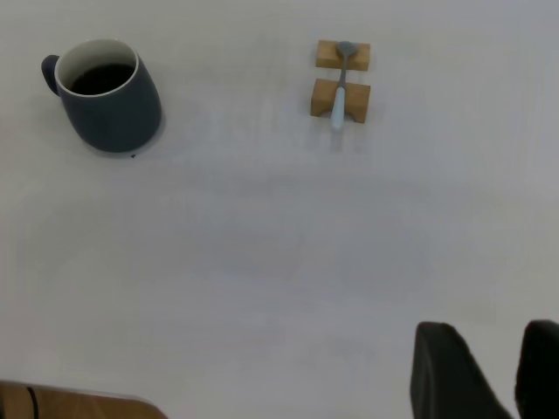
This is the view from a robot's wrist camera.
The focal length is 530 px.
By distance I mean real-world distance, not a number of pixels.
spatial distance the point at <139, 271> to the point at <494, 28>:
49 cm
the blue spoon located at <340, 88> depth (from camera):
56 cm
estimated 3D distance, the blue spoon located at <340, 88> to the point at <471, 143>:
15 cm
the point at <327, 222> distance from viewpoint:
52 cm
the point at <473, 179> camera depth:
54 cm
